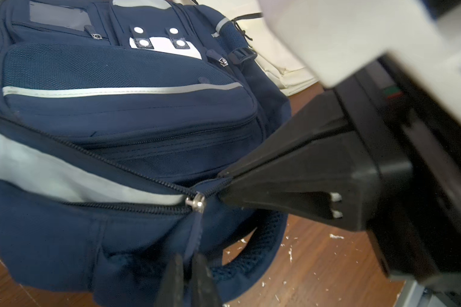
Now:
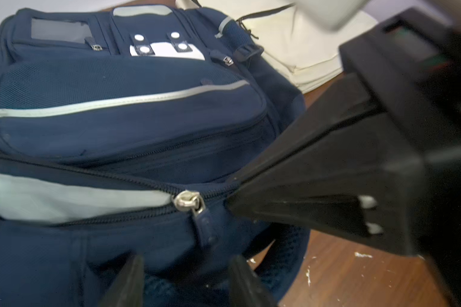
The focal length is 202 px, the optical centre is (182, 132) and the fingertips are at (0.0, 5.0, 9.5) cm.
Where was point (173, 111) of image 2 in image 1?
[174, 104]
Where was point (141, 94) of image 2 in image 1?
[143, 85]
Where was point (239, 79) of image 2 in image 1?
[233, 81]
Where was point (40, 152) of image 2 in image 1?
[52, 130]
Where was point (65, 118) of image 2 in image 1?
[72, 101]
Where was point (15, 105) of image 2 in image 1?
[22, 84]
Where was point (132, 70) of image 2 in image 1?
[133, 62]
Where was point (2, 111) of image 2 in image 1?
[11, 88]
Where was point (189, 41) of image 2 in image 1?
[187, 38]
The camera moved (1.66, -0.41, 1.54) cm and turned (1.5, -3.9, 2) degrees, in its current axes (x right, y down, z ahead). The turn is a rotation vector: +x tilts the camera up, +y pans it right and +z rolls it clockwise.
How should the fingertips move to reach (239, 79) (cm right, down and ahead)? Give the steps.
Same point in image 1: (233, 81)
Lens distortion: small
Corrected for the turn = (233, 81) rotated by (-1.5, 3.9, -2) degrees = (246, 84)
Disparity in x = 246 - 239 = 7 px, too small to triangulate
Depth ~ 21.9 cm
Right of the camera ~ 6.2 cm
Down from the camera ~ -5.4 cm
From the fingertips = (right, down, depth) - fingertips = (6.2, -5.4, 21.9) - (0.0, 5.0, 9.5) = (6.2, -10.4, 12.4) cm
If I closed now, would that point be between the fingertips? no
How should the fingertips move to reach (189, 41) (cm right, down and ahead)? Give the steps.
Same point in image 1: (187, 38)
Lens distortion: small, but non-square pixels can throw off triangulation
Depth ~ 27.8 cm
Right of the camera ~ 0.9 cm
Down from the camera ~ -11.8 cm
From the fingertips = (right, down, depth) - fingertips = (0.9, -11.8, 27.8) - (0.0, 5.0, 9.5) = (0.9, -16.8, 18.3) cm
If I closed now, would that point be between the fingertips? no
